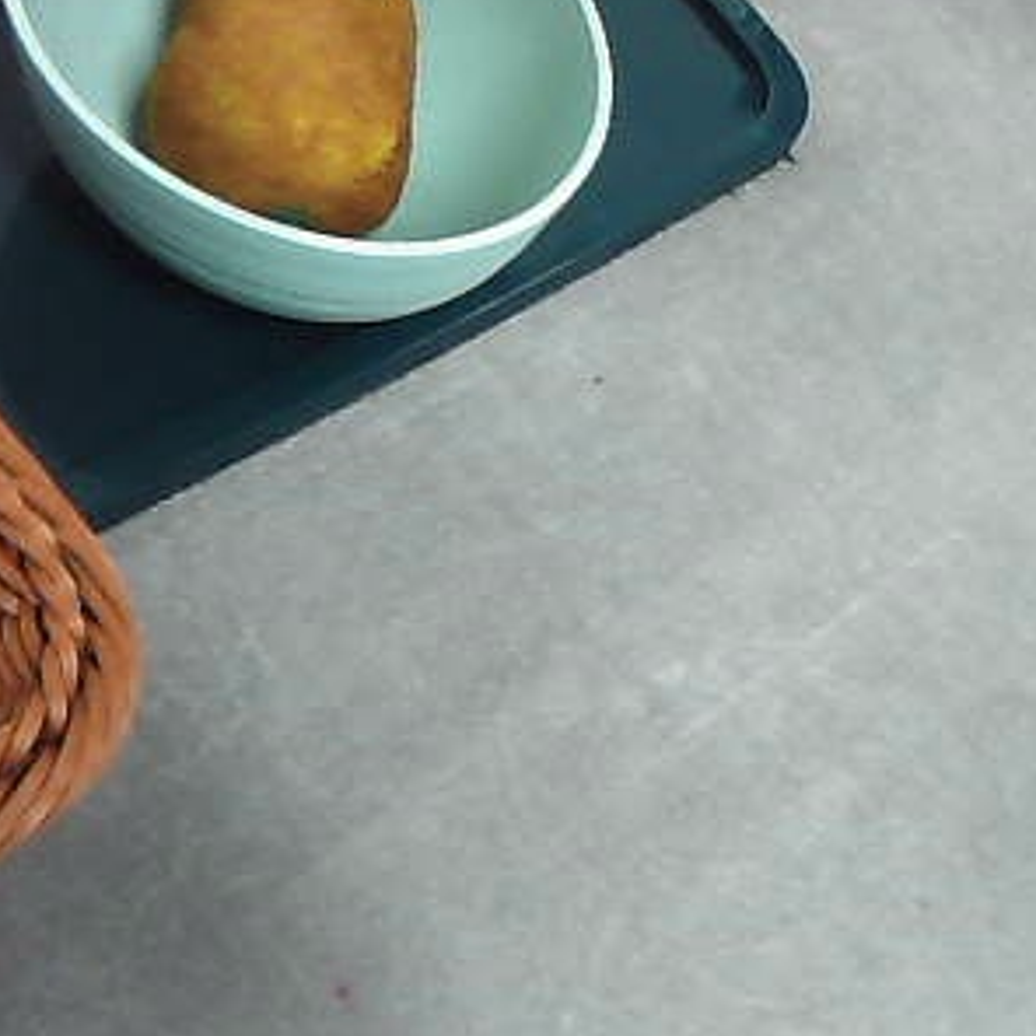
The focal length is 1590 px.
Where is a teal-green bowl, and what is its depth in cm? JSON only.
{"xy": [512, 78], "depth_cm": 35.7}
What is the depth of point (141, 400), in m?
0.333
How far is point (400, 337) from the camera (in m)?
0.361
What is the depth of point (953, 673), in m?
0.394
